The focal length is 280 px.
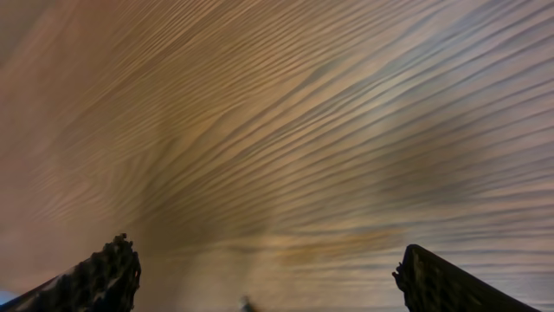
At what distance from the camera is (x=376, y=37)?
197 mm

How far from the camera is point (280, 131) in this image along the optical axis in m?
0.242

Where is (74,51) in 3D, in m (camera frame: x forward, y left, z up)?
(0.380, 0.274, 0.140)

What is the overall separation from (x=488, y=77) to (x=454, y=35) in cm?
3.3

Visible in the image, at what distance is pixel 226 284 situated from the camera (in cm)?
29.6

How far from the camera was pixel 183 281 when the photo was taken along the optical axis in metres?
0.328

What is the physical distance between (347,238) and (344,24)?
0.540 feet

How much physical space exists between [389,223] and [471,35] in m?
0.134

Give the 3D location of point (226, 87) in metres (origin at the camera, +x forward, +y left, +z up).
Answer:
(0.264, 0.045, 0.063)

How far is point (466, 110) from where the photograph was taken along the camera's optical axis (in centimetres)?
17.7

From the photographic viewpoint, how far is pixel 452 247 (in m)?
0.190

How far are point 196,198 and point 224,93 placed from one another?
0.117 metres

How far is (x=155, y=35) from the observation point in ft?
0.988

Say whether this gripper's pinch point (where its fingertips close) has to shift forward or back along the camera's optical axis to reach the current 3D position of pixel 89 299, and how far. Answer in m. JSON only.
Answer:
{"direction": "back", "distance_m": 0.027}

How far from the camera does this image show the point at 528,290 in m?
0.174

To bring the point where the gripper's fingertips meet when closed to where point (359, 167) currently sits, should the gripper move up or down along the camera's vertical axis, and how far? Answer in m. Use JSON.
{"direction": "up", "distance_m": 0.025}

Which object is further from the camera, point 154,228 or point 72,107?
point 72,107

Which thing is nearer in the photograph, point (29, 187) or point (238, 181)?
point (238, 181)

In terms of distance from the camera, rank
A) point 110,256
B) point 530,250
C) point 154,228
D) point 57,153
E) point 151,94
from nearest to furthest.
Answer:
point 110,256 → point 530,250 → point 151,94 → point 154,228 → point 57,153

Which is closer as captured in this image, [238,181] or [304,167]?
[304,167]

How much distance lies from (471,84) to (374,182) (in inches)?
3.47

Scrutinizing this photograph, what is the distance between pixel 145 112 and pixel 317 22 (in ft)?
0.715

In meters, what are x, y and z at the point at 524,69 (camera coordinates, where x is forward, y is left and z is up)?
(0.161, -0.144, 0.049)

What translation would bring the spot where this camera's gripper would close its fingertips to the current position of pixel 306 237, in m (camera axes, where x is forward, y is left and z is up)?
(0.148, -0.028, -0.037)

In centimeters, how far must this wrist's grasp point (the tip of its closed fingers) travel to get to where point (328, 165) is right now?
14.0

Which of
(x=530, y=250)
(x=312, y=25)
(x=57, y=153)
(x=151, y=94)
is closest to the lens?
(x=530, y=250)

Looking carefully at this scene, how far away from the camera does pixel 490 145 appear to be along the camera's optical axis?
173mm
